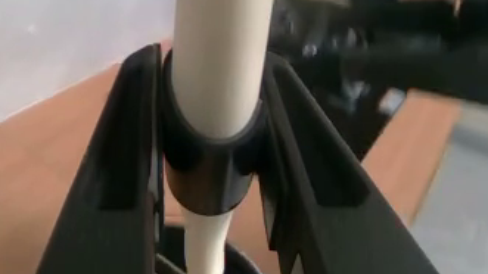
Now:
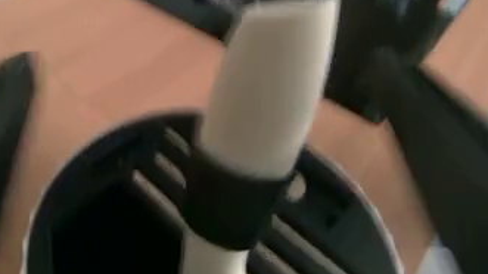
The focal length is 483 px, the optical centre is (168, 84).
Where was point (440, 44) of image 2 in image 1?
[381, 139]
